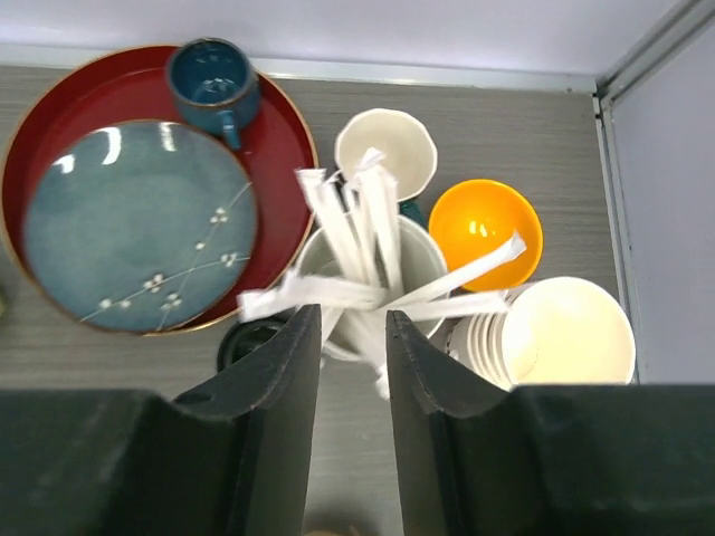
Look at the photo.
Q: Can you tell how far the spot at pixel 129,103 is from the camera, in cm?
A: 46.0 cm
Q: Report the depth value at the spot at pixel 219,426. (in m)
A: 0.045 m
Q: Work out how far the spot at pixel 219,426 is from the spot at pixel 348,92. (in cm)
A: 49.7 cm
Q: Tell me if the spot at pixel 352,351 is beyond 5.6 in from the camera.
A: Yes
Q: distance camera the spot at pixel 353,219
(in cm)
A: 29.1 cm
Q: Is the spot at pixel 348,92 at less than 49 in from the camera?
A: Yes
